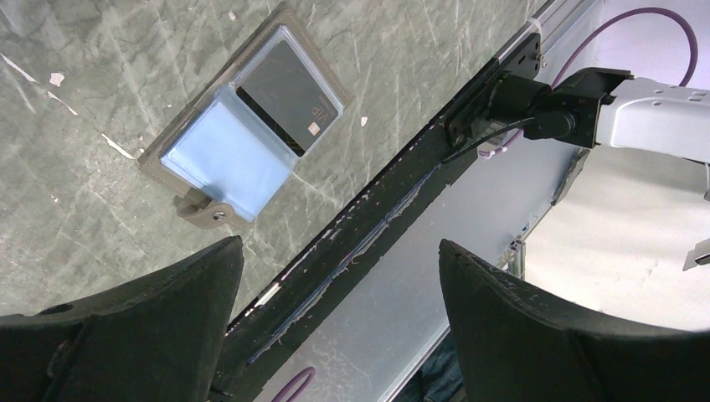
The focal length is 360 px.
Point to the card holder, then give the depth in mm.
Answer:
[222, 160], 275 mm

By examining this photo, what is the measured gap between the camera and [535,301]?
0.084 meters

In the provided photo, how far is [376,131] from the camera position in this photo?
1.271 ft

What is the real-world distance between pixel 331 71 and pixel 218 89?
10.3cm

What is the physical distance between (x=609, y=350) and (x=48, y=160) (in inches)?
11.09

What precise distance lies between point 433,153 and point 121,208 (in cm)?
35.2

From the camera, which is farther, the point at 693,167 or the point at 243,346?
the point at 693,167

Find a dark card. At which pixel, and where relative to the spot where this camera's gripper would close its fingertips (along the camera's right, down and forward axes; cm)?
(288, 93), offset (-4.6, -10.4, 13.6)

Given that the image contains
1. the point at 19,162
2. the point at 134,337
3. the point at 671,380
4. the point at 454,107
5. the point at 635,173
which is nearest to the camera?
the point at 671,380

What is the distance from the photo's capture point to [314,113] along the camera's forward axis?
0.310 metres

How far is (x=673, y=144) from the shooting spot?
34.1cm

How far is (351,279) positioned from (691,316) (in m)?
1.603

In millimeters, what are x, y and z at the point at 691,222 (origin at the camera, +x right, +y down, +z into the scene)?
(960, 54, 1015)

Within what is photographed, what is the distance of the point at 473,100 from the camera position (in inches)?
18.14

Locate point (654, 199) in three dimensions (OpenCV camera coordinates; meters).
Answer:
(0.872, -0.010, 1.037)

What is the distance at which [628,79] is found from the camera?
1.229ft

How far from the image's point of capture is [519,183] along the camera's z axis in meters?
0.711

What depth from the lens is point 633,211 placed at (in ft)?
3.689

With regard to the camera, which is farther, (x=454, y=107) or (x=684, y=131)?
(x=454, y=107)
